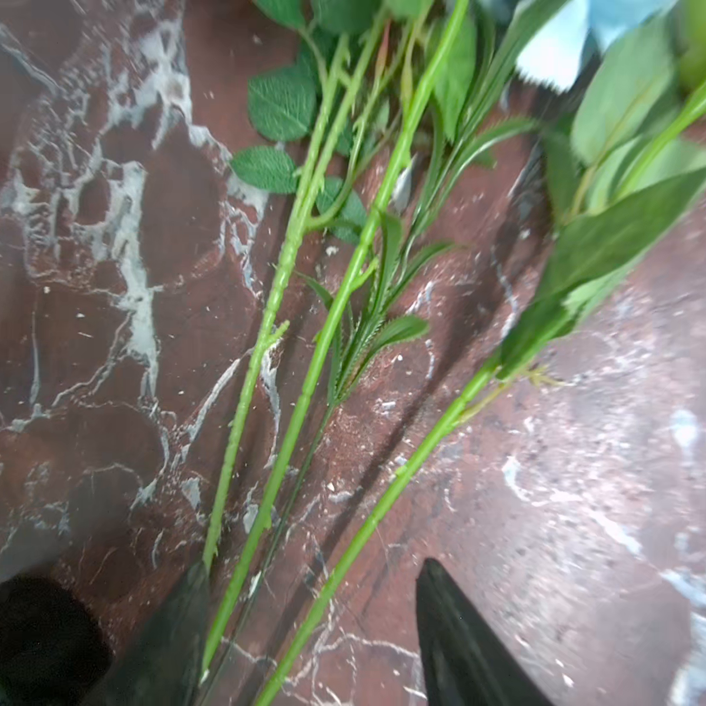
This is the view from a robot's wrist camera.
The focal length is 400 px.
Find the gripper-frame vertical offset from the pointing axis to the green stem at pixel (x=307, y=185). Roughly 7.1 cm up.
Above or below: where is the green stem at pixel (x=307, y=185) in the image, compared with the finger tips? In the image, the green stem at pixel (x=307, y=185) is above the finger tips.
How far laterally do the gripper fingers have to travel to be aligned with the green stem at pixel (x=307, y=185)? 0.2 cm to the left, approximately.
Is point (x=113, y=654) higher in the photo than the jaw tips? No.
